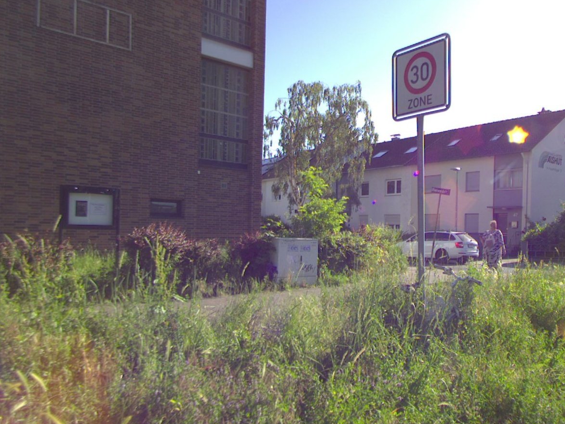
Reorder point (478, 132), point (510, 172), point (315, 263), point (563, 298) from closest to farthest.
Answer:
point (563, 298) → point (315, 263) → point (510, 172) → point (478, 132)

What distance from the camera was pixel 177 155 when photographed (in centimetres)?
1368

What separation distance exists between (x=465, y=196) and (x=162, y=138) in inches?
958

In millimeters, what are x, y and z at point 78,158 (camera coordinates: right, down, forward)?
(-4932, -1225, 12187)

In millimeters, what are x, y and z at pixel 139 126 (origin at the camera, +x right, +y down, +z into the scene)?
(-3736, -2157, 13090)

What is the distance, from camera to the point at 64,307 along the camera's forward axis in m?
7.86

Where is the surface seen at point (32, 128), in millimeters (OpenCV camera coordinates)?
(-5738, -1839, 11669)

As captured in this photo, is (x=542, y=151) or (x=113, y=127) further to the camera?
(x=542, y=151)

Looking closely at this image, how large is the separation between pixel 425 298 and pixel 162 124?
919 cm

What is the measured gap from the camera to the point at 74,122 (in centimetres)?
1216

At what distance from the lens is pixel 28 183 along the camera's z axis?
1156cm

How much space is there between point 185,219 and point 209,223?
77 centimetres

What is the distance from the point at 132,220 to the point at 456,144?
27.5 m

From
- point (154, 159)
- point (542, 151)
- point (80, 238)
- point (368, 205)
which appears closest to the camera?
point (80, 238)

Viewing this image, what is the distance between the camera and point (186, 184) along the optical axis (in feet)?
45.3

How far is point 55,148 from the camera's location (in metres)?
11.9

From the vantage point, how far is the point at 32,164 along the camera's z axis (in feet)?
38.2

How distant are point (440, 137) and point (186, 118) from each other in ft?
93.7

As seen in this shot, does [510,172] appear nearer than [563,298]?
No

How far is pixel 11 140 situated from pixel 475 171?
90.9 feet

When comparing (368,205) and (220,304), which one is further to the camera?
(368,205)

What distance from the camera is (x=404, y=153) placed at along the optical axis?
3830 centimetres

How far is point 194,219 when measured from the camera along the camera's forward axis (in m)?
13.9
